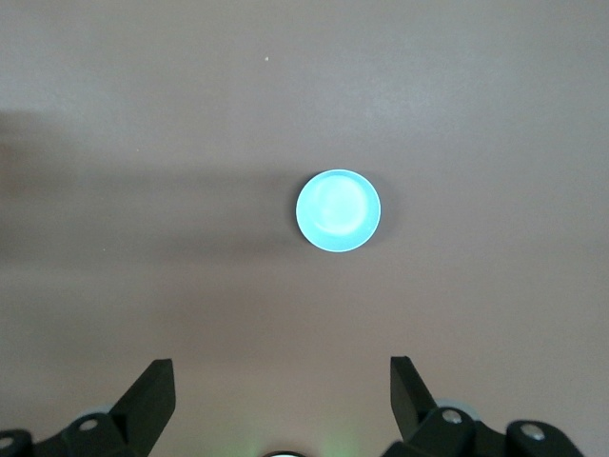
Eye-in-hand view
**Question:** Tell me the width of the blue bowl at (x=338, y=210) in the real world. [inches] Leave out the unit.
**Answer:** 5.0

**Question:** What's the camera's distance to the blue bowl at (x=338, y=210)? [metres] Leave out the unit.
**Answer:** 0.566

